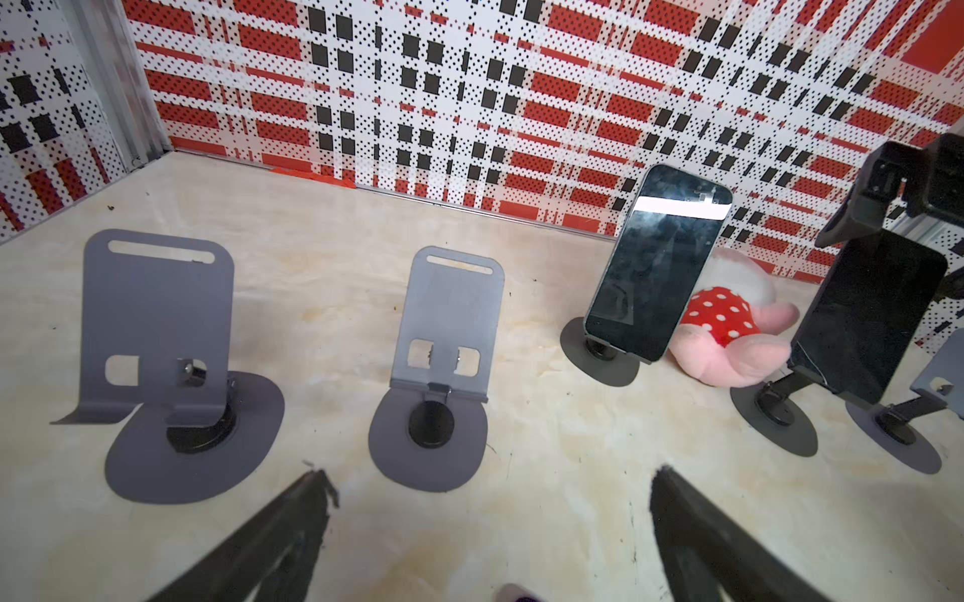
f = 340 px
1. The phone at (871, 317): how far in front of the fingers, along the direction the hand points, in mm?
about 192 mm
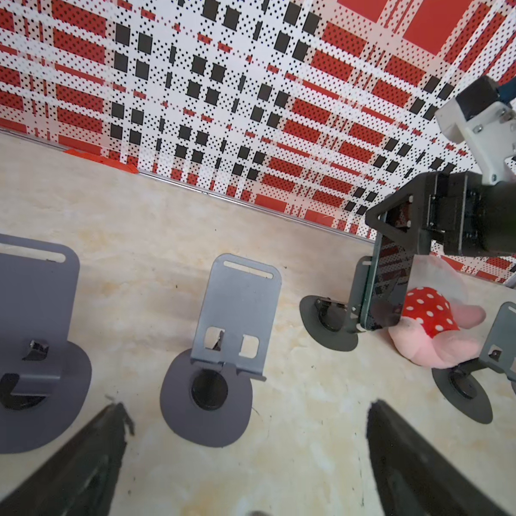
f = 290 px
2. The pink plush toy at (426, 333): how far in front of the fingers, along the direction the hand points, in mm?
about 218 mm
